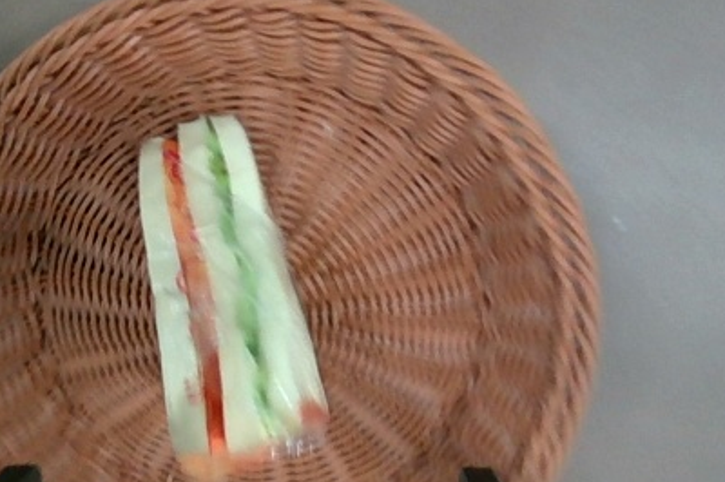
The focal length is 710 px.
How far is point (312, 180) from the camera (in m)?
0.323
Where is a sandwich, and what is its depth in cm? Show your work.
Position in the image: (222, 299)
Edge pixels: (155, 312), (291, 278)
Size in pixels = sqrt((291 - 155)^2 + (312 - 278)^2) = 140 px
Physical size ≈ 5.2 cm
Depth = focal length * physical size / size in pixels = 710 * 5.2 / 140 = 26.4 cm
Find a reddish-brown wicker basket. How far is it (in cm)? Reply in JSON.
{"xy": [541, 225], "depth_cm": 27.7}
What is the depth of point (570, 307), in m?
0.282
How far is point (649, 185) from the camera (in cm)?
32.6
